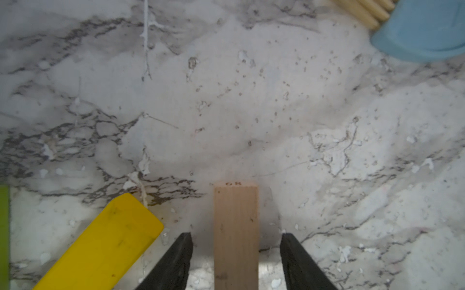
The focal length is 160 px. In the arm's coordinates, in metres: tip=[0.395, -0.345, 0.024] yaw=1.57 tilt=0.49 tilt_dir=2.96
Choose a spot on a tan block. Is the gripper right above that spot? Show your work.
Tan block: pixel (235, 236)
Where the gripper would land: (235, 239)
Error right in the image ~ -0.001 m
Error up in the image ~ 0.007 m
Image right, in the arm's axes = (cos(yaw), sin(yaw)) = (cos(1.57), sin(1.57)) = (0.001, 1.000)
Image up, in the arm's axes = (-sin(yaw), cos(yaw)) = (-1.000, 0.001)
Move = error right * image right + error up * image up = -0.001 * (0.001, 1.000) + 0.007 * (-1.000, 0.001) = (-0.007, -0.001) m
Goal = tip + move = (0.395, -0.345) + (-0.007, -0.001) = (0.388, -0.346) m
Length of the move = sqrt((-0.007)**2 + (-0.001)**2) = 0.007 m
Lined up (within 0.02 m)? 0.007 < 0.02, so yes
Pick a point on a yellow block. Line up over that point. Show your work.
Yellow block: pixel (105, 245)
Where the gripper would land: (235, 239)
Error right in the image ~ -0.067 m
Error up in the image ~ 0.004 m
Image right, in the arm's axes = (cos(yaw), sin(yaw)) = (cos(1.57), sin(1.57)) = (0.001, 1.000)
Image up, in the arm's axes = (-sin(yaw), cos(yaw)) = (-1.000, 0.001)
Move = error right * image right + error up * image up = -0.067 * (0.001, 1.000) + 0.004 * (-1.000, 0.001) = (-0.004, -0.067) m
Goal = tip + move = (0.395, -0.345) + (-0.004, -0.067) = (0.391, -0.412) m
Length of the move = sqrt((-0.004)**2 + (-0.067)**2) = 0.067 m
Lined up to begin with (within 0.02 m)? 0.067 >= 0.02, so no
